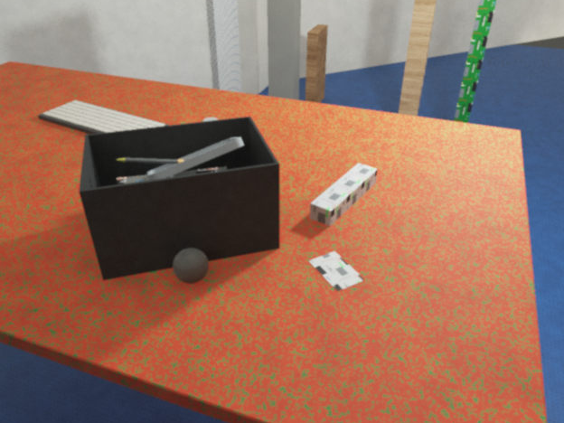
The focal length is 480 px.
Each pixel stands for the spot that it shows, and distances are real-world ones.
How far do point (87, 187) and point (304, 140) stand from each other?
0.61m

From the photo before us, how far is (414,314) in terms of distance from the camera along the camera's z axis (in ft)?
2.39

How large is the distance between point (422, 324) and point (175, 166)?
0.45 m

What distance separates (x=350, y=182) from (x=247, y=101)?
0.59 meters

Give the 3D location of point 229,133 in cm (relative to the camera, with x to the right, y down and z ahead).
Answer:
(-10.1, -15.0, 92.4)

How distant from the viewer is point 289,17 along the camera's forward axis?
252.1 centimetres

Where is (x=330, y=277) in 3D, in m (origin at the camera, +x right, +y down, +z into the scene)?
(0.080, 0.108, 0.795)

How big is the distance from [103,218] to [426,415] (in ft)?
1.72

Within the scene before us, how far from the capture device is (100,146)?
0.87 metres

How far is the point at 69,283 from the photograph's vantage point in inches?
30.82

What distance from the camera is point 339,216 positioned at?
93.5 cm

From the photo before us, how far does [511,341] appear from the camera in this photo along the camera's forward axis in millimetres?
684

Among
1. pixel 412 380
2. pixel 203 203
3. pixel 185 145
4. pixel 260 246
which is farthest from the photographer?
pixel 185 145

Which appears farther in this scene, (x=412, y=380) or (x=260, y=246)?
(x=260, y=246)

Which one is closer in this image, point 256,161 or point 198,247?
point 198,247

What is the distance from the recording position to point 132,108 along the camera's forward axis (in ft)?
4.60

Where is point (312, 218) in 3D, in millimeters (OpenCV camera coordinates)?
(58, 13, 931)

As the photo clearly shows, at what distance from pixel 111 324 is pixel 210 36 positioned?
1.51 m

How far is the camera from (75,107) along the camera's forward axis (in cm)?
136.3

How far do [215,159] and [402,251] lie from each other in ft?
1.30

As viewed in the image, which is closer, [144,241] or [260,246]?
[144,241]

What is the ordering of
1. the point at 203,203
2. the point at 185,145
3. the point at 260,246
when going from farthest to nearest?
the point at 185,145
the point at 260,246
the point at 203,203

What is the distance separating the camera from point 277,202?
80.4 cm
